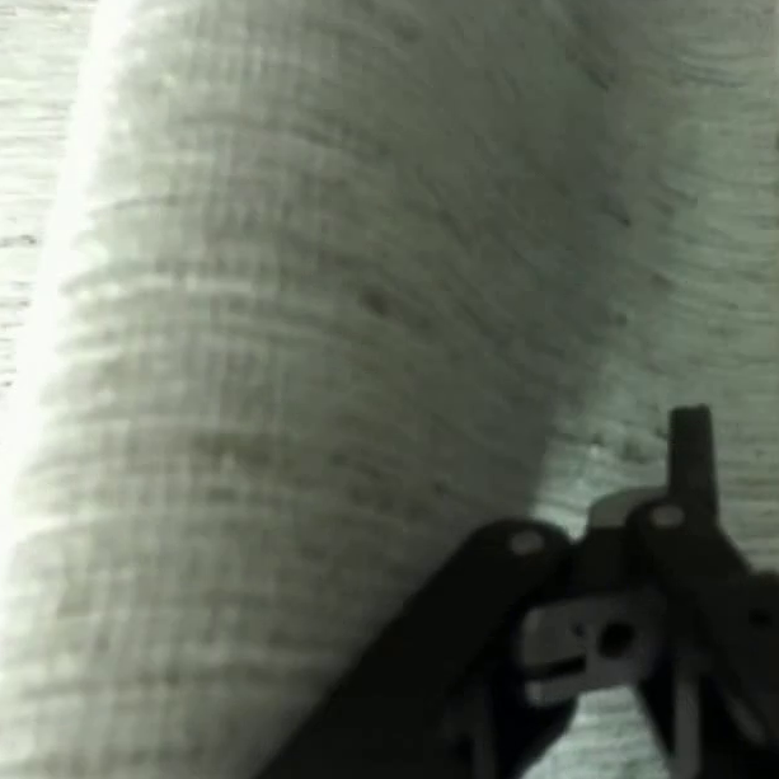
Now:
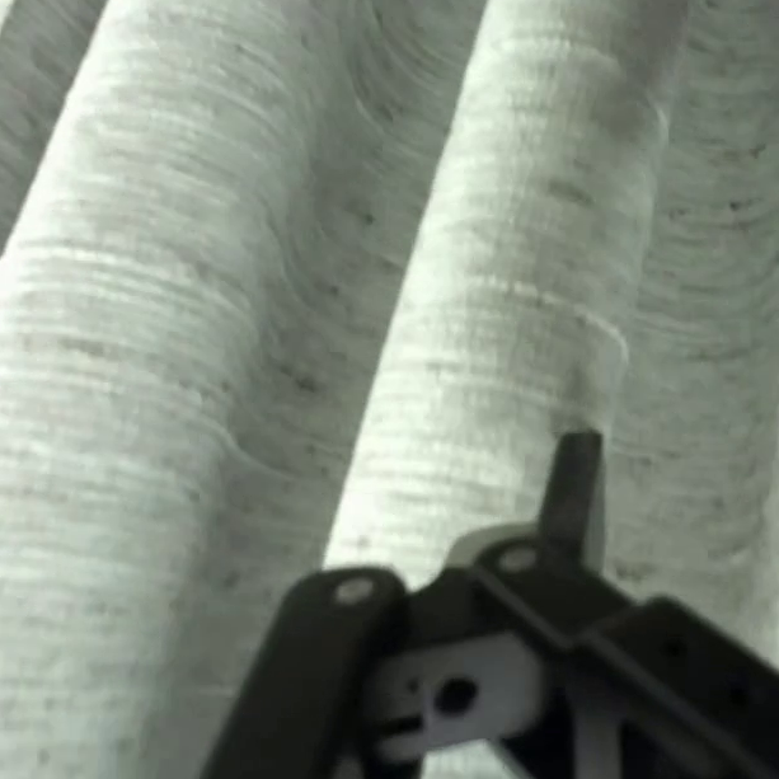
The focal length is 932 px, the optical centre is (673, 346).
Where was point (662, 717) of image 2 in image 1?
on the gripper
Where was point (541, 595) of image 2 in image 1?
on the gripper
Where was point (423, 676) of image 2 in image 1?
on the gripper
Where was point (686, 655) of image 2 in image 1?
on the gripper
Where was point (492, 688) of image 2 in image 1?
on the gripper
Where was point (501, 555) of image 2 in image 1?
on the gripper
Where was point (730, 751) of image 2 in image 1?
on the gripper
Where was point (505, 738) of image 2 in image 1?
on the gripper
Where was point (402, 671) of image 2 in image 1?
on the gripper
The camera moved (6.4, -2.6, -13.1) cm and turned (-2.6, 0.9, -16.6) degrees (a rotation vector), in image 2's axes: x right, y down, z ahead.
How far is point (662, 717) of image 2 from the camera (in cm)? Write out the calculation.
Match in image 1: it moves with the camera, so can't triangulate
Depth ≈ 8.4 cm
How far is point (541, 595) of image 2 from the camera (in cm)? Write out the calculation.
Match in image 1: it moves with the camera, so can't triangulate
Depth ≈ 10.8 cm
